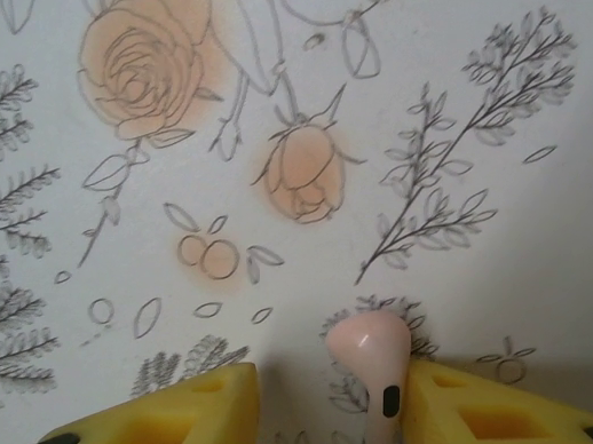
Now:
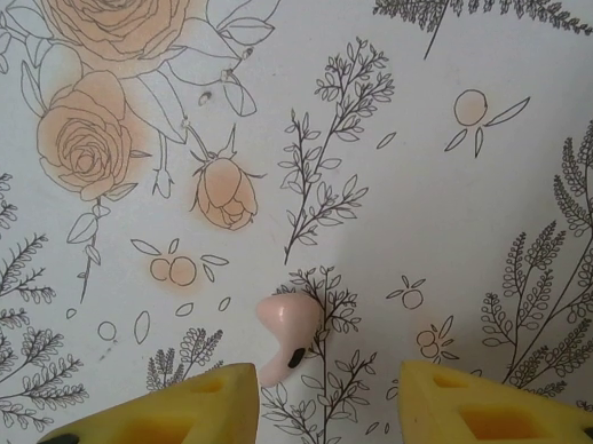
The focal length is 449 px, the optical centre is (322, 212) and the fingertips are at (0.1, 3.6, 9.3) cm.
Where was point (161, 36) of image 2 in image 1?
out of view
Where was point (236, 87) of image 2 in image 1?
[360, 37]
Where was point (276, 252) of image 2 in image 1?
[349, 265]
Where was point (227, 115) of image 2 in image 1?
[337, 70]
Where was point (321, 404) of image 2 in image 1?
out of view
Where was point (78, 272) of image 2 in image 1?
[86, 228]
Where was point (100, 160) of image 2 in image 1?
[154, 91]
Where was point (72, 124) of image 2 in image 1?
[132, 35]
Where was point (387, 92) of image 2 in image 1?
[560, 90]
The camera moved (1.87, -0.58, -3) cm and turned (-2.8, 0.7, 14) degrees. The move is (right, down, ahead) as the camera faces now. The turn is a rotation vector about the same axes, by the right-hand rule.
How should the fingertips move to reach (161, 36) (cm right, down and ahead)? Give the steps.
Same point in image 1: out of view, so can't triangulate
Depth by eye ≈ 10.8 cm
Right of the camera = (x - centre x) * depth / focal length = (161 - 322) * 10.8 / 449 = -3.9 cm
Down from the camera = (y - centre y) * depth / focal length = (36 - 212) * 10.8 / 449 = -4.2 cm
From the fingertips = (right, down, depth) - fingertips = (-3.9, -4.2, 10.8) - (0.1, 3.6, 9.3) = (-4.0, -7.8, 1.5) cm
Between the fingers? no
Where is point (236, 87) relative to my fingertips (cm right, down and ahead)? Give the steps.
Same point in image 1: (360, 37)
Lens distortion: small
Without the rotation = (360, 37) rotated by (2.8, -0.7, -14) degrees = (308, 8)
Shift in y = 8 - 87 = -79 px
Pixels from centre = 8 - 212 = -204 px
Depth = (focal length * move down - pixels from centre * move ahead) / shift = (449 * (-0.58) - (-204) * (-3)) / (-79) = (-260.42 - 612) / (-79) = -872.42 / (-79) = 11.0 cm
Right of the camera = (x - centre x) * depth / focal length = (236 - 322) * 11.0 / 449 = -2.1 cm
Down from the camera = (y - centre y) * depth / focal length = (87 - 212) * 11.0 / 449 = -3.1 cm
From the fingertips = (right, down, depth) - fingertips = (-2.1, -3.1, 11.0) - (0.1, 3.6, 9.3) = (-2.2, -6.7, 1.7) cm
Between the fingers? no
